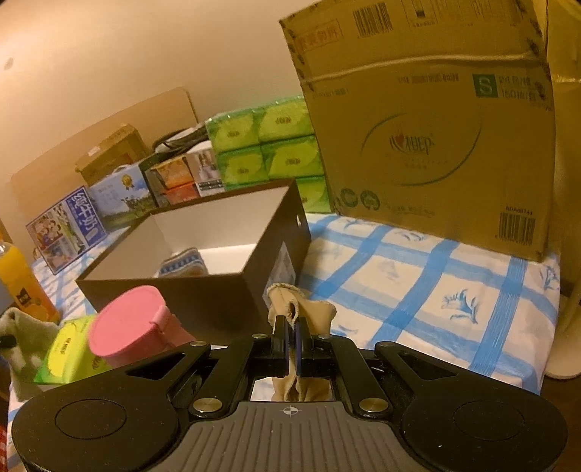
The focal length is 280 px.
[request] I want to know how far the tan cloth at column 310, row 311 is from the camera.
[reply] 0.146 meters
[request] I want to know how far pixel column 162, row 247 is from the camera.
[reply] 0.591 meters
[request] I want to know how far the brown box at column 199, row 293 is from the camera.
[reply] 0.289 meters
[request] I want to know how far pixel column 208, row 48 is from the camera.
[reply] 1.350 meters
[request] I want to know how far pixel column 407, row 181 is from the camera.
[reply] 0.404 meters
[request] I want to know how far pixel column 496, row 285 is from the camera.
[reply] 0.288 meters
